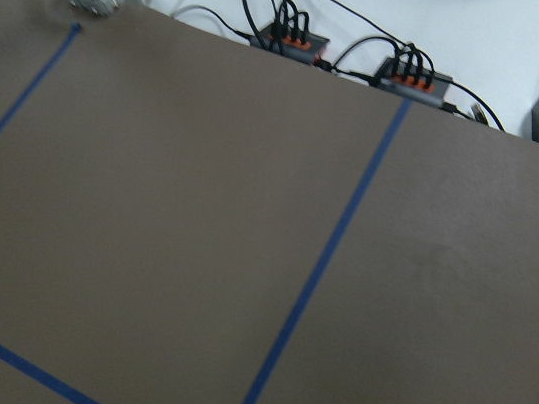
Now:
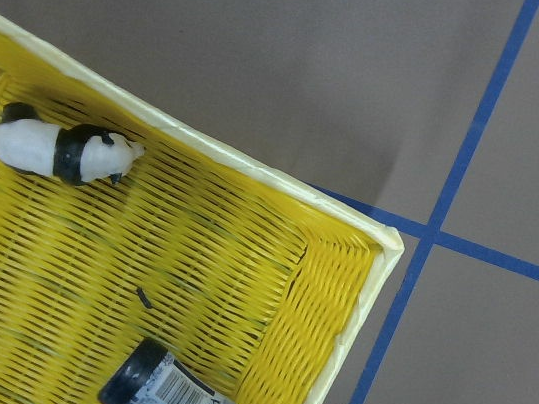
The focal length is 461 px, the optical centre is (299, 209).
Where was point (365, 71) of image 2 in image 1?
out of view
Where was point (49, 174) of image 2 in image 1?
out of view
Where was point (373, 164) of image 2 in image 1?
out of view
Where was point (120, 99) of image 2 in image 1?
out of view
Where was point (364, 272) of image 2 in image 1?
out of view
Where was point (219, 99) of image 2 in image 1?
out of view
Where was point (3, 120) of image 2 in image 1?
out of view
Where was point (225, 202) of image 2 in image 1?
out of view
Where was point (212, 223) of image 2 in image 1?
out of view
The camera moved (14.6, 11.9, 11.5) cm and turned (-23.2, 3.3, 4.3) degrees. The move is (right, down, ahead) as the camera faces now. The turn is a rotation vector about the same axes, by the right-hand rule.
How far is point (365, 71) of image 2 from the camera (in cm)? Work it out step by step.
In image 1: out of view, so can't triangulate
Depth by eye ~ 30.0 cm
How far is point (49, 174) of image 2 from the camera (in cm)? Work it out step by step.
In image 1: out of view, so can't triangulate
Depth by eye ~ 25.9 cm
